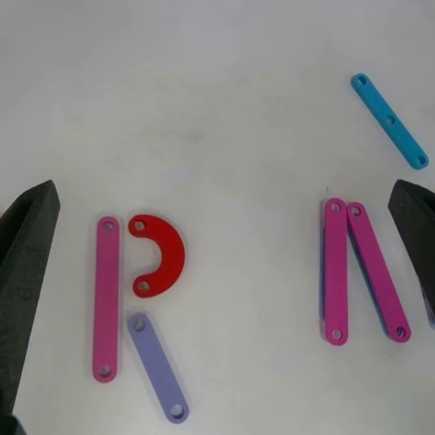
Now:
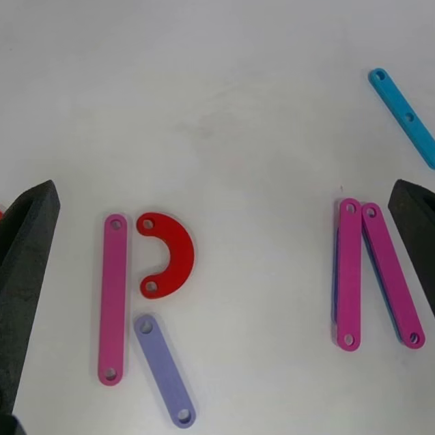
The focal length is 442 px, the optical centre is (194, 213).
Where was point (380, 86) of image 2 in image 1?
[362, 90]
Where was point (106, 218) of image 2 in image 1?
[99, 220]
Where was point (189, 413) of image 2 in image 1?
[182, 409]
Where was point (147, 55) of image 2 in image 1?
[136, 64]
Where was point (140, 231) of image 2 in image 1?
[132, 233]
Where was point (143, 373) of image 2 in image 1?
[136, 370]
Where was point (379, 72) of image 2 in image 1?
[361, 77]
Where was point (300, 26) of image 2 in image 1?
[284, 34]
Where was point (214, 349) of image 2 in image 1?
[205, 346]
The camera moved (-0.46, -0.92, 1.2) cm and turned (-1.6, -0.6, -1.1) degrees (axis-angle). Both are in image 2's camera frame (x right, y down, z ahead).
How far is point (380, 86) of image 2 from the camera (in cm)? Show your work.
Same point in image 1: (362, 90)
Lens distortion: small
Without the rotation = (362, 90) rotated by (1.6, 0.6, 1.1) degrees = (371, 79)
Disparity in x = 371 − 380 = -9 px, too small to triangulate
Depth ≈ 43.9 cm
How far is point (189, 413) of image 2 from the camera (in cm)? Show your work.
Same point in image 1: (182, 409)
Lens distortion: small
Without the rotation = (182, 409) rotated by (1.6, 0.6, 1.1) degrees = (183, 394)
Disparity in y = 394 − 413 = -19 px
Pixels from centre = 394 − 213 = 181 px
Depth = (focal length × move down − pixels from centre × move ahead) / disparity = (442 × (-0.92) − 181 × 1.2) / (-19) = (-406.64 − 217.2) / (-19) = -623.84 / (-19) = 32.8 cm
